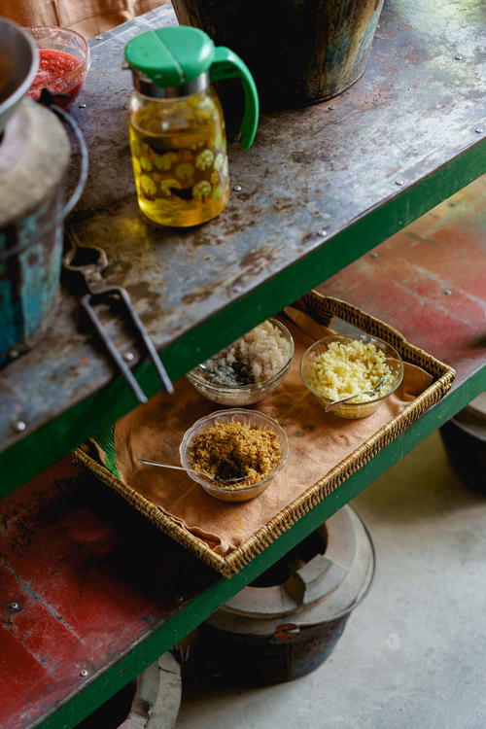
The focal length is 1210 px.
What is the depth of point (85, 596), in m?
1.42
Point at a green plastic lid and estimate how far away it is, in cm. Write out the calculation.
Location: (190, 63)
Edges: (136, 36), (258, 101)
Size in the image = √((258 − 136)² + (101 − 36)²) = 138 px
Physical size ≈ 13.2 cm
Depth = focal length × physical size ÷ size in the image = 1210 × 13.2 ÷ 138 = 115.7 cm
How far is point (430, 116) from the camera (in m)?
1.40
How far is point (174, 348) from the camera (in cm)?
117.4
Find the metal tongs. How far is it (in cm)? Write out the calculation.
Location: (109, 295)
Edges: (70, 236), (169, 392)
Size in the image = √((169 − 70)² + (392 − 236)²) = 185 px
Physical size ≈ 18.4 cm
Depth = focal length × physical size ÷ size in the image = 1210 × 18.4 ÷ 185 = 120.3 cm
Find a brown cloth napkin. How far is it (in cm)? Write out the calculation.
Location: (281, 405)
Edges: (129, 484), (433, 379)
Size in the image = √((433 − 129)² + (484 − 379)²) = 322 px
Physical size ≈ 40.8 cm
Depth = focal length × physical size ÷ size in the image = 1210 × 40.8 ÷ 322 = 153.3 cm
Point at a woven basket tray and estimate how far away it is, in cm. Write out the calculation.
Location: (334, 475)
Edges: (177, 539), (425, 353)
Size in the image = √((425 − 177)² + (539 − 353)²) = 310 px
Physical size ≈ 38.0 cm
Depth = focal length × physical size ÷ size in the image = 1210 × 38.0 ÷ 310 = 148.3 cm
